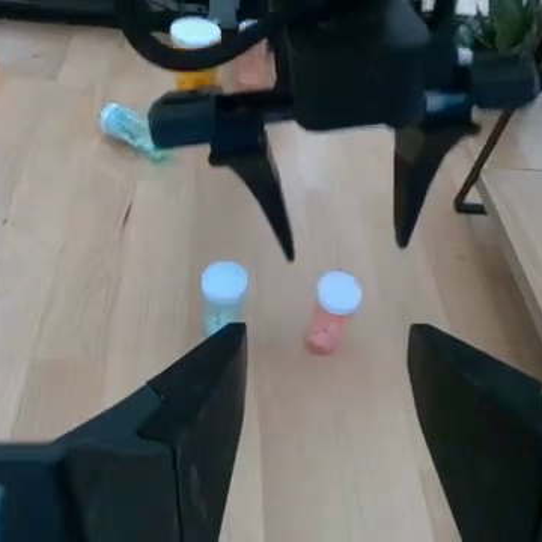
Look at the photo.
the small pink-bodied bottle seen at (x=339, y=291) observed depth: 28.6 cm.
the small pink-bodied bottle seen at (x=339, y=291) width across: 2.2 cm.
